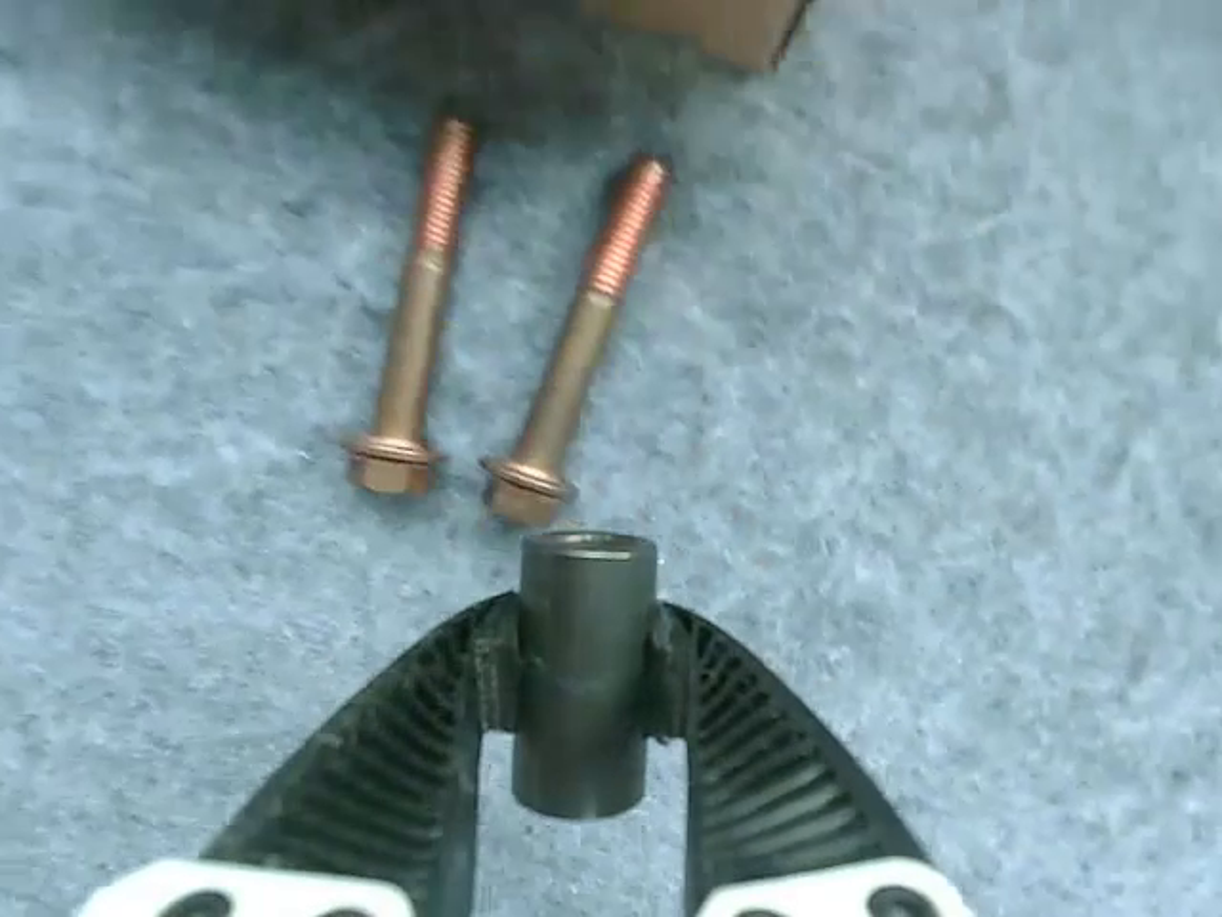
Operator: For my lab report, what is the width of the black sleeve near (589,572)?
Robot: 1.7 centimetres wide.
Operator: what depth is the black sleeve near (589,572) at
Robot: It's about 11.3 centimetres away.
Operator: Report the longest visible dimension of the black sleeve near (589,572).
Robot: That's around 3.8 centimetres.
